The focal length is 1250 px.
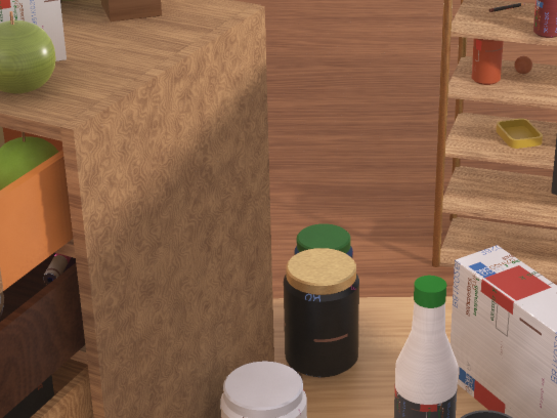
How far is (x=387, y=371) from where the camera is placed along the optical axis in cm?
142.4

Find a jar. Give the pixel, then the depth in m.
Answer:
(264, 412), 1.220 m

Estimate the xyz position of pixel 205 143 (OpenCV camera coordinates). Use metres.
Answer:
(-0.068, -0.060, 1.162)

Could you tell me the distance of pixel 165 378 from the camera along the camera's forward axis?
1192mm

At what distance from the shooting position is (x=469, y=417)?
1.214 m

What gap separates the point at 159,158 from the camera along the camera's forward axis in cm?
109.5

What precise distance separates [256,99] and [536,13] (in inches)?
65.08

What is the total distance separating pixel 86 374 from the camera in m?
1.107

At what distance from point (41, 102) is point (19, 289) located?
223mm

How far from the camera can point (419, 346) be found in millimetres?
1171

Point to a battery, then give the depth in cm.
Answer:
(55, 267), 117.3 cm

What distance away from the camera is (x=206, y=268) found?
3.995ft

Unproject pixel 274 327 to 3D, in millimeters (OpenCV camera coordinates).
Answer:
(-4, 142, 1506)

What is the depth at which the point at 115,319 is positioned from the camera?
1.088 m
